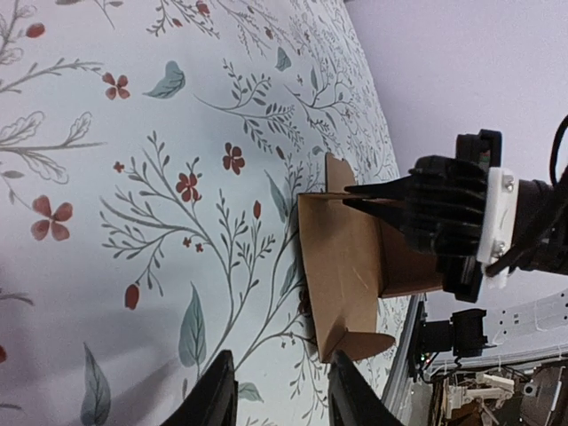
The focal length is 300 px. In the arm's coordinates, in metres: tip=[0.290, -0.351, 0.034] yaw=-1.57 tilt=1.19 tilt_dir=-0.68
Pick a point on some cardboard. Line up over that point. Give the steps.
Cardboard: pixel (359, 261)
Spot straight below the gripper: (209, 355)
Offset right in the picture ≈ 0.174 m
Offset up in the picture ≈ 0.068 m
Picture right, in the arm's axes = (cos(yaw), sin(yaw)) = (cos(-1.57), sin(-1.57)) = (0.001, -1.000)
Picture up, in the arm's axes = (-sin(yaw), cos(yaw)) = (1.000, 0.001)
Move = offset right × picture right + offset up × picture up = 0.174 × (0.001, -1.000) + 0.068 × (1.000, 0.001) = (0.068, -0.174) m
Target = tip + move = (0.290, -0.351) + (0.068, -0.174) = (0.358, -0.525) m
Length of the move = √(0.068² + (-0.174)²) = 0.187 m
Already lined up (within 0.02 m)? 0.187 ≥ 0.02, so no
